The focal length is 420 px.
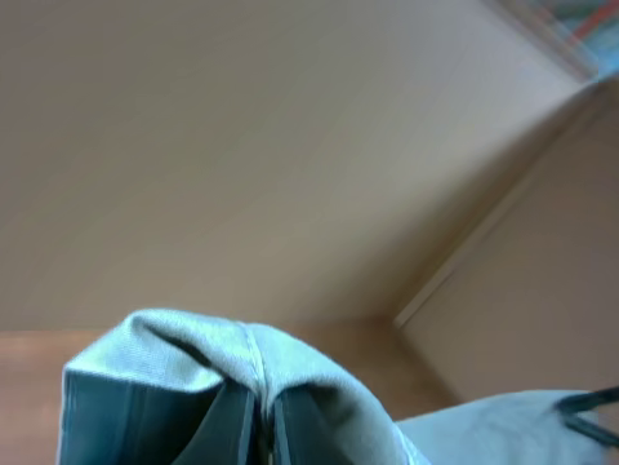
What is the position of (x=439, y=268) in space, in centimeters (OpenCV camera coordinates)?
(33.7, 9.4, 113.9)

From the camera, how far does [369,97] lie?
0.681m

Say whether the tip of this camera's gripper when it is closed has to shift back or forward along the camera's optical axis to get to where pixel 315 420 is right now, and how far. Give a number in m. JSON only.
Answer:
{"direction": "back", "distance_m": 0.028}

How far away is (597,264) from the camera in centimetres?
89.0

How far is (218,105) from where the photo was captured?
56.3 centimetres

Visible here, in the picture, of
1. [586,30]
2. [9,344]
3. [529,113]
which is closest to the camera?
[9,344]

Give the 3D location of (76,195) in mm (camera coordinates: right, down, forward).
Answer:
(-317, -50, 541)

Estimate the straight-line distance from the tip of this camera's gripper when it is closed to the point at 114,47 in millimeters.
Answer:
483

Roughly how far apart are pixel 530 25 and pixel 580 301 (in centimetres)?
54.6

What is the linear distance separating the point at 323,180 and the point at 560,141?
1.909 ft

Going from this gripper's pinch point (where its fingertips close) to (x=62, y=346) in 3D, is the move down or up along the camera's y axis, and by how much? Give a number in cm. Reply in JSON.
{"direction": "down", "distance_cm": 16.3}

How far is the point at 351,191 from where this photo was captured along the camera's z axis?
80.0cm

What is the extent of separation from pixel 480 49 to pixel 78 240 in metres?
0.719

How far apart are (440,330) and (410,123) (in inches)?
23.62

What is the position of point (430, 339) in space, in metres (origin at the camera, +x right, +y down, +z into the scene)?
(0.317, 0.283, 1.144)

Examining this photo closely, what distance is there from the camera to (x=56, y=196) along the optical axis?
52.8cm

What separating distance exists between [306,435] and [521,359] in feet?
3.433

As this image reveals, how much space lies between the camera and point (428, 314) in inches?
45.58

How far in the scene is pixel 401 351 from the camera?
3.687 ft

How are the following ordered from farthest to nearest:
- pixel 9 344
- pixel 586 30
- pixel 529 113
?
pixel 586 30
pixel 529 113
pixel 9 344

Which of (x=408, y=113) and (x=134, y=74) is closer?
(x=134, y=74)

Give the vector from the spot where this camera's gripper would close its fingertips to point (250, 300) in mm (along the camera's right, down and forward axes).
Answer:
(-113, 106, 764)

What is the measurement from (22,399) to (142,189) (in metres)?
0.361

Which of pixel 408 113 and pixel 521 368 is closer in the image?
pixel 408 113

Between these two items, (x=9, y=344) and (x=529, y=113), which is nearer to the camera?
(x=9, y=344)

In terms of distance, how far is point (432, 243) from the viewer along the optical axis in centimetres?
105.0

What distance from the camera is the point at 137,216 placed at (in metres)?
0.607
